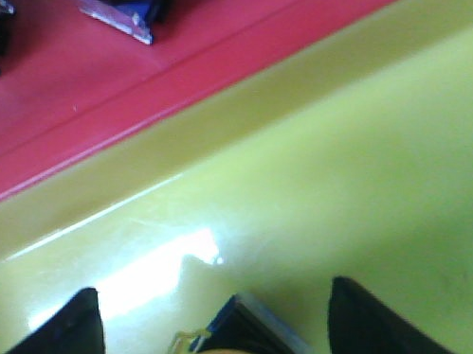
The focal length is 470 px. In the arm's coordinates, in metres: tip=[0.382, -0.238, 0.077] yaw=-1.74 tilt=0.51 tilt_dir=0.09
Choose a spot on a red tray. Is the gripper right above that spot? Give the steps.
Red tray: at (80, 86)
Going straight down, the gripper lands at: (245, 296)
Offset right in the picture ~ -0.064 m
Offset up in the picture ~ 0.085 m
Picture right, in the arm's axes = (cos(yaw), sin(yaw)) = (cos(-1.74), sin(-1.74)) = (-0.168, -0.986)
Picture up, in the arm's axes = (-sin(yaw), cos(yaw)) = (0.986, -0.168)
Move = offset right * picture right + offset up * picture up = -0.064 * (-0.168, -0.986) + 0.085 * (0.986, -0.168) = (0.095, 0.049) m
Goal = tip + move = (0.382, -0.238) + (0.095, 0.049) = (0.477, -0.189) m
Length of the move = sqrt(0.095**2 + 0.049**2) = 0.107 m
Lined up (within 0.02 m)? 0.107 >= 0.02, so no
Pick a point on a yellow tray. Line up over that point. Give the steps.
Yellow tray: at (360, 160)
Going straight down, the gripper lands at: (245, 296)
Offset right in the picture ~ 0.044 m
Offset up in the picture ~ 0.049 m
Picture right, in the arm's axes = (cos(yaw), sin(yaw)) = (cos(-1.74), sin(-1.74)) = (-0.168, -0.986)
Picture up, in the arm's axes = (-sin(yaw), cos(yaw)) = (0.986, -0.168)
Move = offset right * picture right + offset up * picture up = 0.044 * (-0.168, -0.986) + 0.049 * (0.986, -0.168) = (0.041, -0.052) m
Goal = tip + move = (0.382, -0.238) + (0.041, -0.052) = (0.423, -0.290) m
Length of the move = sqrt(0.041**2 + (-0.052)**2) = 0.066 m
Lined up already (within 0.02 m)? 0.066 >= 0.02, so no
